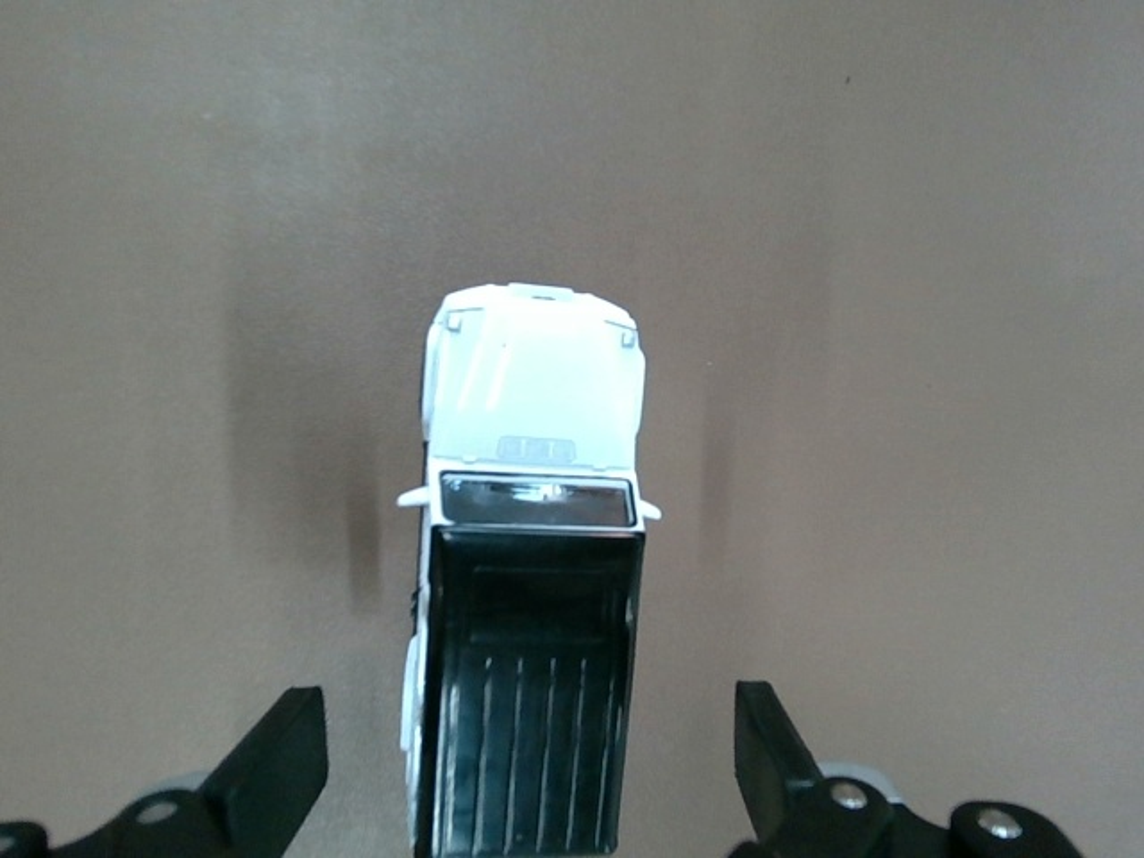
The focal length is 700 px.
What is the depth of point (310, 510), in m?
0.174
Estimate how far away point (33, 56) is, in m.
0.153
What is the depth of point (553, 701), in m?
0.139
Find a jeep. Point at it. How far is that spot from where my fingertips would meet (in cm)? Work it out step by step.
Where the fingertips would meet: pixel (534, 698), depth: about 16.4 cm
Jeep: pixel (529, 538), depth: about 13.5 cm
Forward = object depth - fingertip depth = 13.5 - 16.4 = -2.9 cm
Right of the fingertips: about 0.1 cm
Down from the fingertips: about -4.2 cm
Distance = sqrt(forward^2 + right^2 + down^2) = sqrt((-2.9)^2 + 0.1^2 + (-4.2)^2) = 5.1 cm
